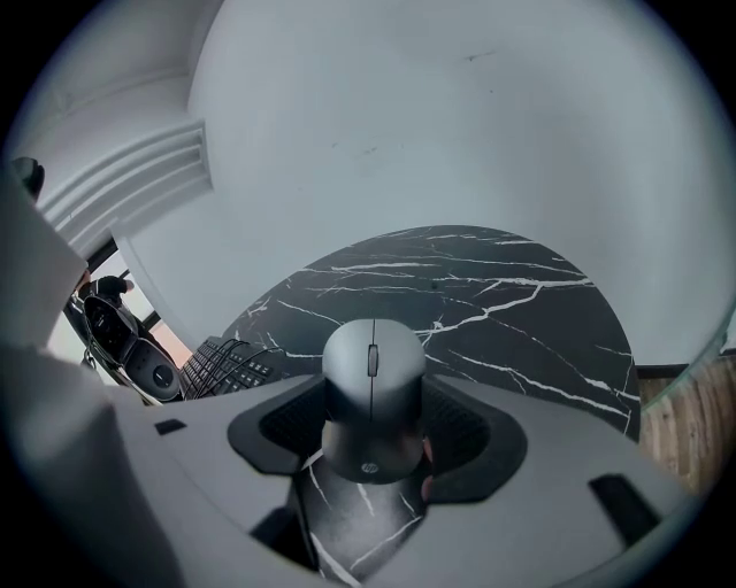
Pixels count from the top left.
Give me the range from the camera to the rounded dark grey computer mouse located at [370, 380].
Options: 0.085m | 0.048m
0.085m
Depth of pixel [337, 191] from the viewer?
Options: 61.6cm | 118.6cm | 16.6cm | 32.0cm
61.6cm
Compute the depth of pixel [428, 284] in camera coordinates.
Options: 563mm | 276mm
276mm
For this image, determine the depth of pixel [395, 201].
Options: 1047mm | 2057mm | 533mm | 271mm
533mm
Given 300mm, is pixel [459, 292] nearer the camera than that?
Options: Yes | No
Yes
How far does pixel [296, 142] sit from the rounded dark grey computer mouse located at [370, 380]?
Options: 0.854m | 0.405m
0.854m
